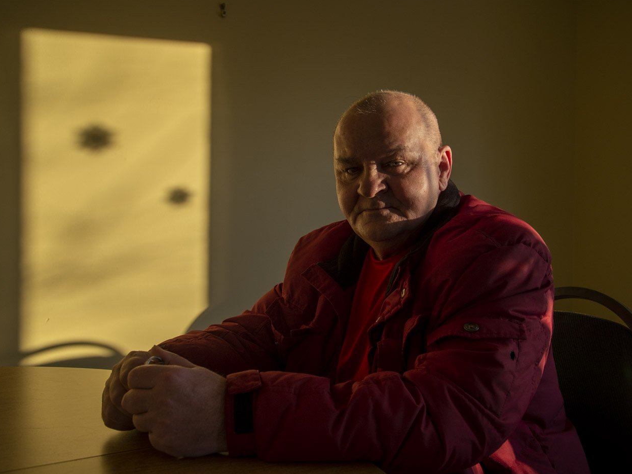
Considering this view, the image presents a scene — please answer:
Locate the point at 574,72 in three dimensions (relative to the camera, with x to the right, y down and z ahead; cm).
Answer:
(160, -102, 361)

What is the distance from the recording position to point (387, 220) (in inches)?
50.6

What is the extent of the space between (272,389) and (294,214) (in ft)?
7.01

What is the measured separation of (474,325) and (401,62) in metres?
2.50

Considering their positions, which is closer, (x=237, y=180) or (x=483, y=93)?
(x=237, y=180)

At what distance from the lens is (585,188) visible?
11.6 ft

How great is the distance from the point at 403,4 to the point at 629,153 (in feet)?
4.89

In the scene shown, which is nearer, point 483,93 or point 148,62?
point 148,62

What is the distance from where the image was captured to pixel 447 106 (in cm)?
329

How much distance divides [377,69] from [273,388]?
256cm

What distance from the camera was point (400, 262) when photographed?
117 centimetres

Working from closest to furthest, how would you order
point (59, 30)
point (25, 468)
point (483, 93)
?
1. point (25, 468)
2. point (59, 30)
3. point (483, 93)

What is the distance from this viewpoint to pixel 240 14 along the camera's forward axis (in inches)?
110

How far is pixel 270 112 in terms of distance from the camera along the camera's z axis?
113 inches

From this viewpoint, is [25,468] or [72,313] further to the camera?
[72,313]

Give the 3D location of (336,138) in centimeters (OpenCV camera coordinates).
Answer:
(5, -23, 138)

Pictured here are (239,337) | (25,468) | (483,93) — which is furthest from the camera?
(483,93)

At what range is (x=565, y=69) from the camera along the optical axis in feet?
11.8

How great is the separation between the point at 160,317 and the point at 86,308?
1.02 feet

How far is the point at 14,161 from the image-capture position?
242 cm

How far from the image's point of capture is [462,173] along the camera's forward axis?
131 inches

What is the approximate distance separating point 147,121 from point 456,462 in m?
2.19

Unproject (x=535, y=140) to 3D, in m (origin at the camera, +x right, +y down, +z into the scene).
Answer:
(1.32, -0.58, 3.52)
